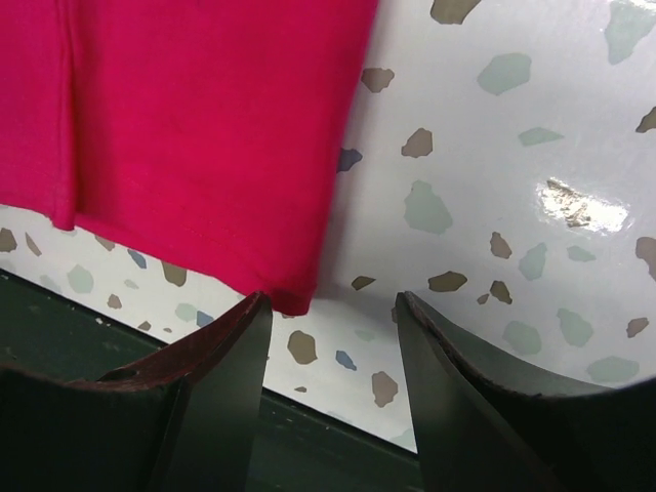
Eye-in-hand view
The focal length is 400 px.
Need depth of pixel column 41, row 62 from the camera. (in millimetres) Leave out the unit. 155
How far back from the lens is pixel column 297, row 154, in millimetres? Leave out the unit. 139
Pick the farther one: pixel column 173, row 421 or pixel column 550, row 75. pixel column 550, row 75
